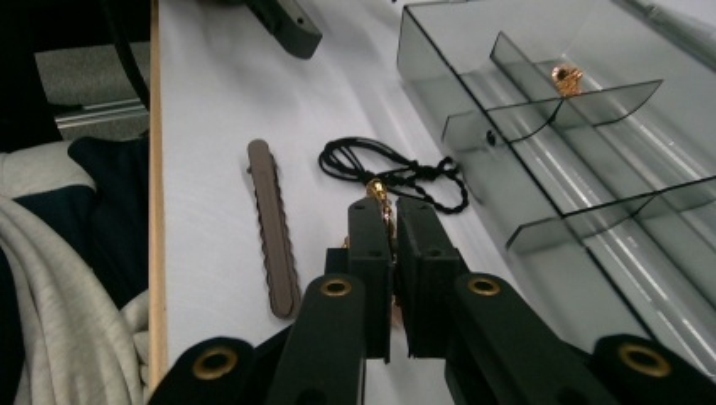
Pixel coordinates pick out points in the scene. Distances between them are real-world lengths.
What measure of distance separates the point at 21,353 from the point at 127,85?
133.3cm

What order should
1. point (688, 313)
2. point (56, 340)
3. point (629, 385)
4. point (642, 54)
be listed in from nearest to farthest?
1. point (629, 385)
2. point (688, 313)
3. point (56, 340)
4. point (642, 54)

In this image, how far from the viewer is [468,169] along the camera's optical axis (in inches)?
6.13

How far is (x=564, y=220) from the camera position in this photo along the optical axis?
0.348ft

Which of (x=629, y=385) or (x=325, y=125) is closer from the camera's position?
(x=629, y=385)

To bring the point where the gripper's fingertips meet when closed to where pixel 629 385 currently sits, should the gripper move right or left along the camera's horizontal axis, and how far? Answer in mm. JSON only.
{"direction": "right", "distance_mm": 28}

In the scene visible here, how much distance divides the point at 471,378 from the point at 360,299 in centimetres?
2.5

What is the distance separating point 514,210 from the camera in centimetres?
12.9

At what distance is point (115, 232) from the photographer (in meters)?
0.23

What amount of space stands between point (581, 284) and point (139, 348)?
0.20 m

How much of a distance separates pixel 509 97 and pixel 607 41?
6.7cm

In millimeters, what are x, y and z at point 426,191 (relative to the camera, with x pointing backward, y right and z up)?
(-167, 31, 5)

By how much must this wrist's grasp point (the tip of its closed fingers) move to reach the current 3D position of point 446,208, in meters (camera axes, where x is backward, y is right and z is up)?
(-0.047, 0.030, 0.004)

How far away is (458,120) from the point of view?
0.499 feet

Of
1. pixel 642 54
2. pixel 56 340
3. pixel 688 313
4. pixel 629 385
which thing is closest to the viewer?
pixel 629 385

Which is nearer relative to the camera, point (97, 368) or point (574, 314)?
point (574, 314)

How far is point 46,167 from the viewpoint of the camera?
0.866ft

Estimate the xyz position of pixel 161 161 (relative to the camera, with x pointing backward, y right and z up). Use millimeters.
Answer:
(-185, -99, 21)

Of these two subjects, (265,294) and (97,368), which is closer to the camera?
(265,294)

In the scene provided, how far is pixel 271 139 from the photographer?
0.18 m

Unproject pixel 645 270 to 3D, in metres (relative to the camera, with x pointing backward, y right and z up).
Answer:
(-0.146, 0.115, -0.027)

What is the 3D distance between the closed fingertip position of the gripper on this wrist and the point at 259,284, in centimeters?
5.8

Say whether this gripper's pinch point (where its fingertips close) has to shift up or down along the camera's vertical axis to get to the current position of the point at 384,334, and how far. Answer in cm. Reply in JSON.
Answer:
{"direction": "down", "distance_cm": 2.1}

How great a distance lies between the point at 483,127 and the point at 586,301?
0.07 metres

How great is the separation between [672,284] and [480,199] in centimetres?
7.8

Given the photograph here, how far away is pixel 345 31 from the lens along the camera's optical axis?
0.807 ft

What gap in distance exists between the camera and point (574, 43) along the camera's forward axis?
226 mm
